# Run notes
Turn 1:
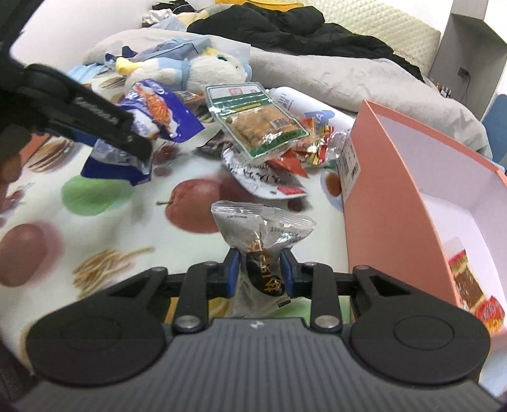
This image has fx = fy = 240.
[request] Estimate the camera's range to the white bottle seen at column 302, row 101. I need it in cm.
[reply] 39.0 centimetres
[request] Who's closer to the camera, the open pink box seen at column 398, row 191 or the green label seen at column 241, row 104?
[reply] the open pink box
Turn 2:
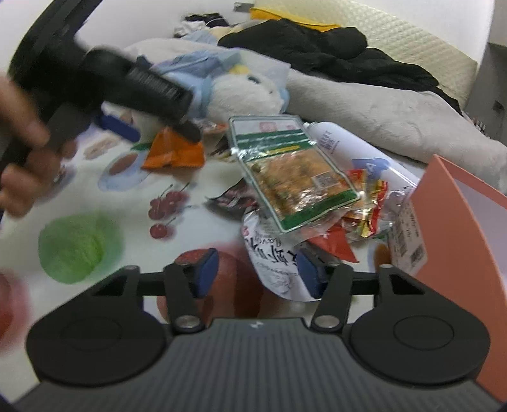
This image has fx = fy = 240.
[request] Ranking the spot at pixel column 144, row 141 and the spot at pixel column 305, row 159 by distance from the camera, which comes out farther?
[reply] the spot at pixel column 144, row 141
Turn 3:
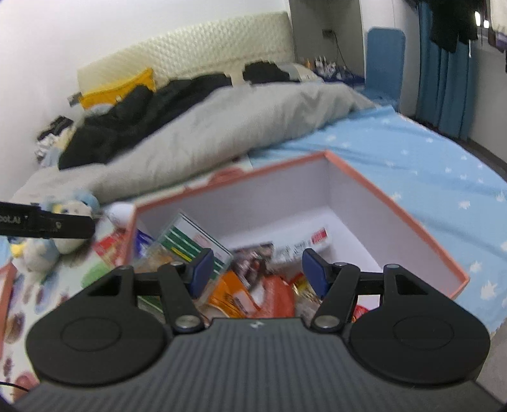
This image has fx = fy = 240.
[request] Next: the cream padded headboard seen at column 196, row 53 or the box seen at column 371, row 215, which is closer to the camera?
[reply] the box
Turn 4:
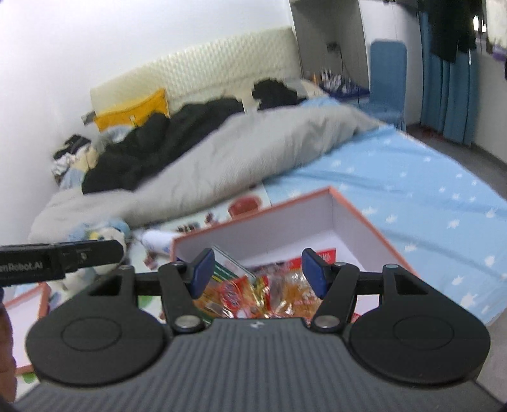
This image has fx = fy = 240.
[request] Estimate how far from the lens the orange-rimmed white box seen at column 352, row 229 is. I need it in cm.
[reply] 42.0 centimetres
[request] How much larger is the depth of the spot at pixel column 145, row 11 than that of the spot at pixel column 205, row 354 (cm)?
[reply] 126.4 centimetres
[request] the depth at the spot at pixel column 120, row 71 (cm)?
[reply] 156.2 centimetres
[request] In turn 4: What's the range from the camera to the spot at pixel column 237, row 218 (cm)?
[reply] 45.2 centimetres
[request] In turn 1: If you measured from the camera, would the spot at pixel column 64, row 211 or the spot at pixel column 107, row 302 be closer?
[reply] the spot at pixel column 107, row 302
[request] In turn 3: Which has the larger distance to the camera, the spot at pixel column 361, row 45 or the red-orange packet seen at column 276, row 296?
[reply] the spot at pixel column 361, row 45
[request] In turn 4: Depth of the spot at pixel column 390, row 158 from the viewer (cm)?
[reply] 68.2 centimetres
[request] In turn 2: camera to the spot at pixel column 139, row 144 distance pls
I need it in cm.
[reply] 32.6 centimetres
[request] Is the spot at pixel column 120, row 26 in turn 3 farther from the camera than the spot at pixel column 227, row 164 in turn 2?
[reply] yep
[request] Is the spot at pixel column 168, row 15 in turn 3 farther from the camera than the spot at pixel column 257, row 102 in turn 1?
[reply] yep
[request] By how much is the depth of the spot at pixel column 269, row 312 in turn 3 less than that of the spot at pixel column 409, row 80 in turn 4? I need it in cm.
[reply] 133.9 centimetres
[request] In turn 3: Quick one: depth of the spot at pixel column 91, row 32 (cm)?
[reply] 121.1 centimetres
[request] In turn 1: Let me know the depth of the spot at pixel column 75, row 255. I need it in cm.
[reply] 18.1 centimetres
